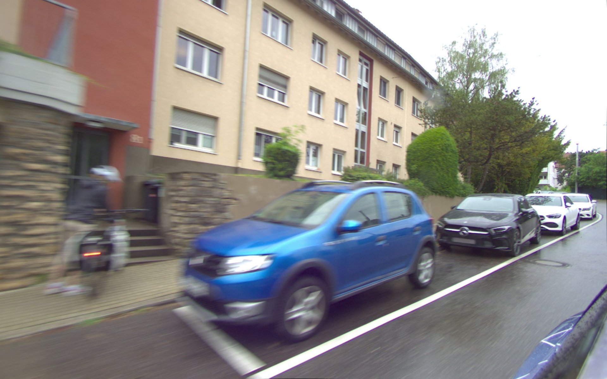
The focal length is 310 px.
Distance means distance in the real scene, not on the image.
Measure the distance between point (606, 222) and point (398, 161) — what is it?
11.3 metres

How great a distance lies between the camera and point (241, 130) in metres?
13.0

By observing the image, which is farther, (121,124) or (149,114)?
(149,114)

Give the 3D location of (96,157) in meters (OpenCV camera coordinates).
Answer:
(-5.48, -0.74, 8.48)

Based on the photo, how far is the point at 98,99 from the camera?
8290 mm

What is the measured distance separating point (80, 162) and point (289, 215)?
7.07 m

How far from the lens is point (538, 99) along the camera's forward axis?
13.9 m

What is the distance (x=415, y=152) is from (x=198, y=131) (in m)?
8.50

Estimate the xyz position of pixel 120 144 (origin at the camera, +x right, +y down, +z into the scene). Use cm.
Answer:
(-493, -110, 867)

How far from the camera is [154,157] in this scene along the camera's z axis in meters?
10.7

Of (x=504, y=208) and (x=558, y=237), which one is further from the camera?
(x=558, y=237)

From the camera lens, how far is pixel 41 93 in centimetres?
432

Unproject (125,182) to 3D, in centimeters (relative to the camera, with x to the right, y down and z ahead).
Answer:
(-485, -9, 875)

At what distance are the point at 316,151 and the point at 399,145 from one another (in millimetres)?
8220

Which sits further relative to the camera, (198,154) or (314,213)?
(198,154)

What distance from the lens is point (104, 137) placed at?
8.58 metres

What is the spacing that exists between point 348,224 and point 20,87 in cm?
478

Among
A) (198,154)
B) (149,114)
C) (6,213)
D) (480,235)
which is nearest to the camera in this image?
(6,213)

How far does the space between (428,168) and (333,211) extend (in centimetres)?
939

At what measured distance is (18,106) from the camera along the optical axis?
4238 millimetres

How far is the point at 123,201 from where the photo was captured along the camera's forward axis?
8.70 metres

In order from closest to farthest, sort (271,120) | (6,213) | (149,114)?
1. (6,213)
2. (149,114)
3. (271,120)

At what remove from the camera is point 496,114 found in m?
13.2
